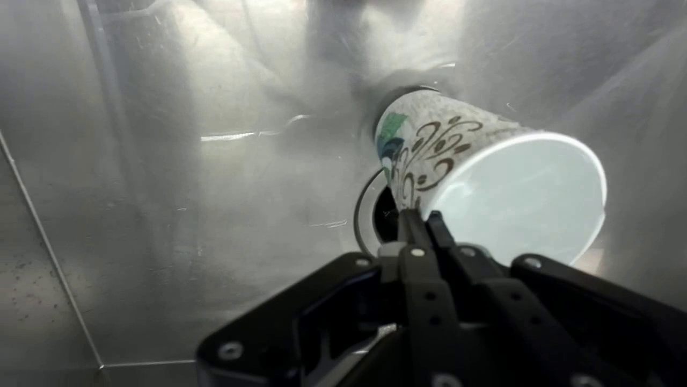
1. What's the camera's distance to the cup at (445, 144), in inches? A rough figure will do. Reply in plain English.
The distance between the lens and the cup at (445, 144) is 7 in.
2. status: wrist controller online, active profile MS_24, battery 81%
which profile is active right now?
the active profile is MS_24.
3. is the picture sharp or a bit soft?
a bit soft and grainy
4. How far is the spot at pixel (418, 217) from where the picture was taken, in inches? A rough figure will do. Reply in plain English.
The estimated depth of the spot at pixel (418, 217) from the camera is 6 in.
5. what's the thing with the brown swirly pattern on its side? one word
cup
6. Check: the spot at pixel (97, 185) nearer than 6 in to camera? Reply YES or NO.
NO
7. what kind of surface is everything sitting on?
it's a shiny, scratched metal surface that looks like the bottom of a sink.
